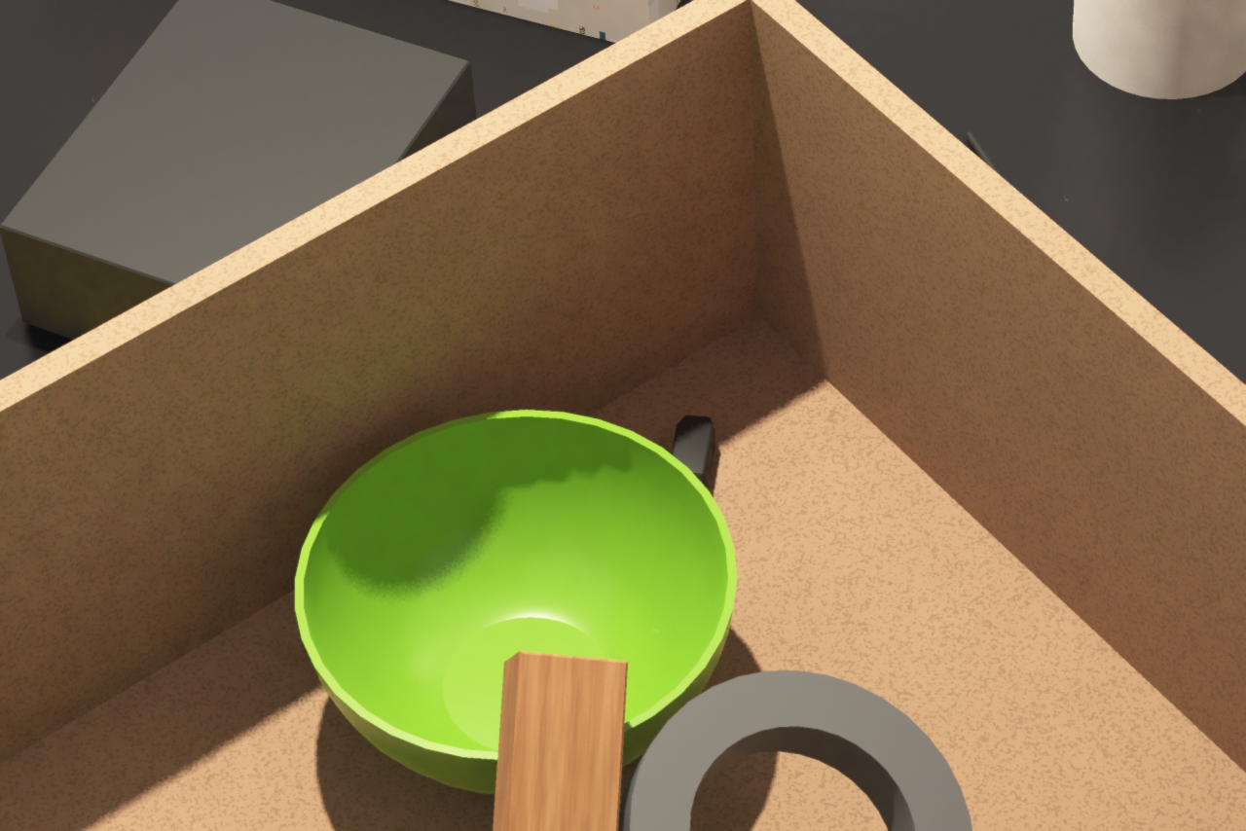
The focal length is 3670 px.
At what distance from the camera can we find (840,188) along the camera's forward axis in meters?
1.31

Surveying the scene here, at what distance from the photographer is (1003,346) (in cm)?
126.3

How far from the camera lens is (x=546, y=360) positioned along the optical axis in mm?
1350

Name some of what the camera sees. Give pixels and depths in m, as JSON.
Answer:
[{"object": "bowl", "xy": [508, 577], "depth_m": 1.328}]

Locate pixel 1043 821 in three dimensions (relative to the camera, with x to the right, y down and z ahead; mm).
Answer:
(144, 140, 1260)

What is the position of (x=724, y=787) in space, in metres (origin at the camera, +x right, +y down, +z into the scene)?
(0.035, 0.130, 1.275)

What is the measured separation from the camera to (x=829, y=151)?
129.9cm

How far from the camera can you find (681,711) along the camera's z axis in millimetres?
1194

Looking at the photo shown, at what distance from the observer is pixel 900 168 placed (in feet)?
4.14

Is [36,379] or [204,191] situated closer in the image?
[36,379]

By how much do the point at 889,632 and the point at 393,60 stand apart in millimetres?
313

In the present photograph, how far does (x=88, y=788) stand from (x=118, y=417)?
0.15 meters

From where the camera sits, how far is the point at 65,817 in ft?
4.20

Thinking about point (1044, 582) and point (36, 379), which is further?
point (1044, 582)

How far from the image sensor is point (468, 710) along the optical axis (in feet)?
4.25

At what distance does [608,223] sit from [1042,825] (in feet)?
0.87

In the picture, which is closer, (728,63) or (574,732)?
(574,732)

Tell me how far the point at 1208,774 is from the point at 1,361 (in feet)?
1.62
